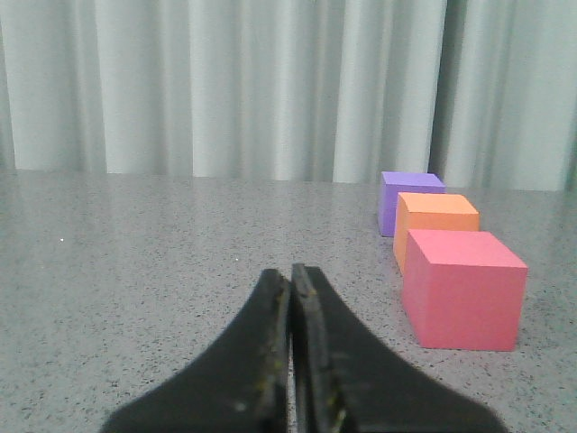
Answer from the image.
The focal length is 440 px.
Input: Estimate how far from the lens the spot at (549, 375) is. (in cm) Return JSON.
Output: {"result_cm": 27.0}
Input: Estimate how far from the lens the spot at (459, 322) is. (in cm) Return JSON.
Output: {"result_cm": 28.6}
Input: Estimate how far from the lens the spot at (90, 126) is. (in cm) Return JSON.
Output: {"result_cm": 73.6}
